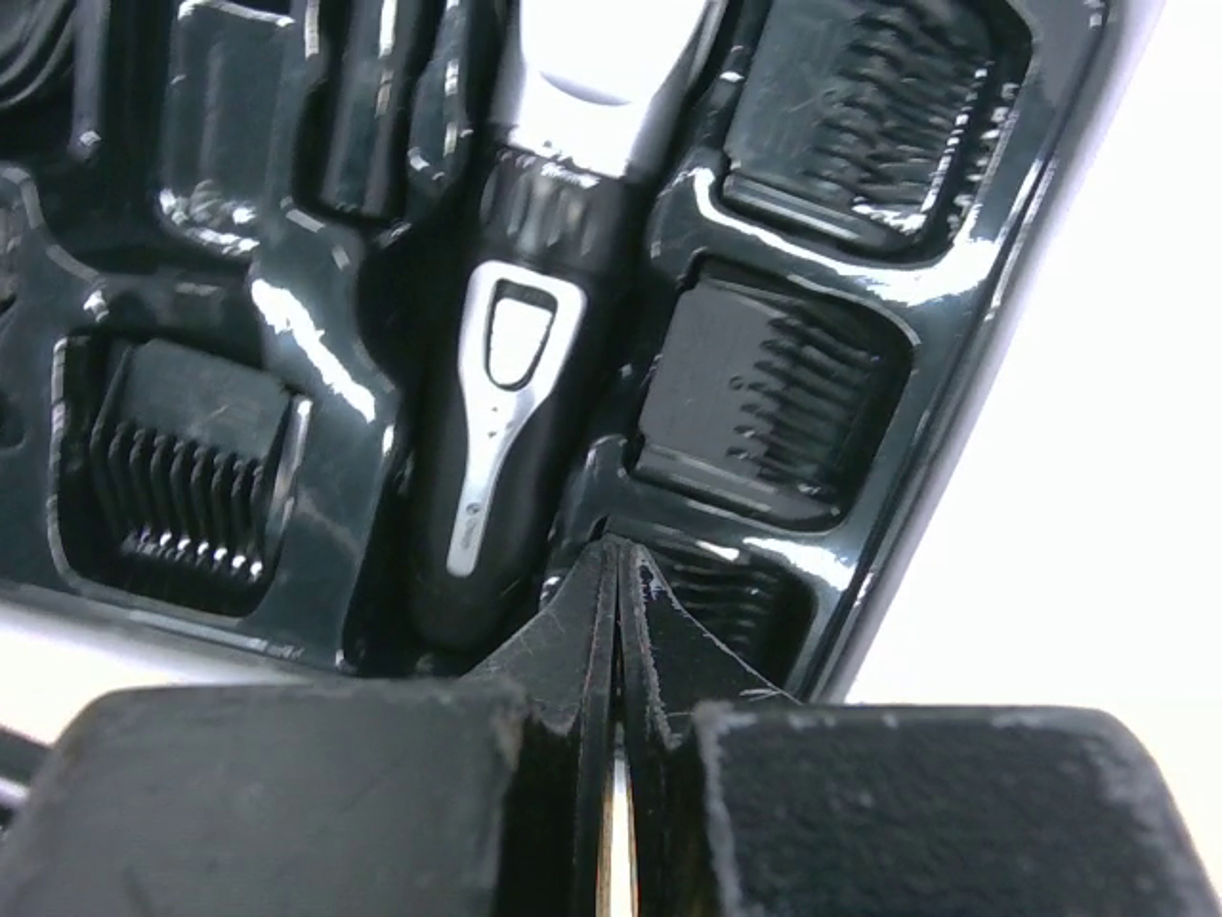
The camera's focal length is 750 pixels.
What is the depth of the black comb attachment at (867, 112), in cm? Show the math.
Physical span ≈ 4.7 cm
Opposite edges: (748, 76), (976, 145)
Span in the image = √((976 - 748)² + (145 - 76)²) = 238 px
Depth = focal length · physical span / span in the image = 750 · 4.7 / 238 = 14.8 cm
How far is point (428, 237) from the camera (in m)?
0.158
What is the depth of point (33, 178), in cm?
15.1
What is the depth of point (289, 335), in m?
0.157
